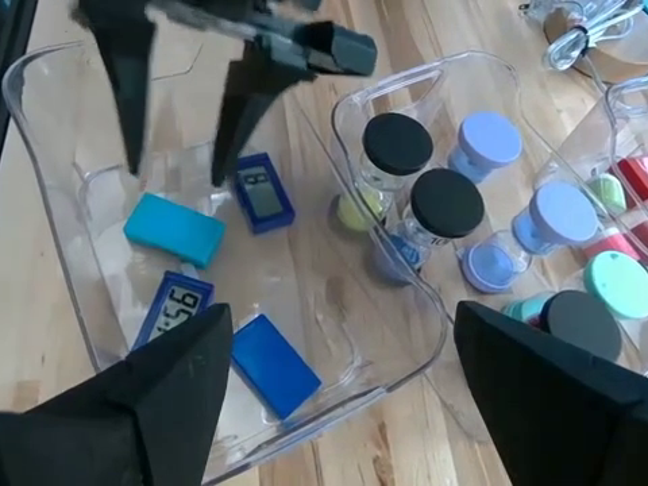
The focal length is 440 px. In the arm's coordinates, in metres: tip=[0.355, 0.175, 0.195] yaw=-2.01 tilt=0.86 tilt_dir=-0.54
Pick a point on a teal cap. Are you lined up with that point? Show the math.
Teal cap: at (618, 281)
Where the gripper would land if lowered vertically: (290, 415)
Offset right in the picture ≈ 0.193 m
Offset up in the picture ≈ 0.072 m
Picture right, in the arm's axes = (cos(yaw), sin(yaw)) = (cos(-2.01), sin(-2.01)) = (-0.425, -0.905)
Picture up, in the arm's axes = (-sin(yaw), cos(yaw)) = (0.905, -0.425)
Move = offset right · picture right + offset up · picture up = 0.193 · (-0.425, -0.905) + 0.072 · (0.905, -0.425) = (-0.017, -0.205) m
Goal = tip + move = (0.355, 0.175) + (-0.017, -0.205) = (0.338, -0.030) m
Distance to move = √((-0.017)² + (-0.205)²) = 0.206 m
Lined up (within 0.02 m)? 0.206 ≥ 0.02, so no
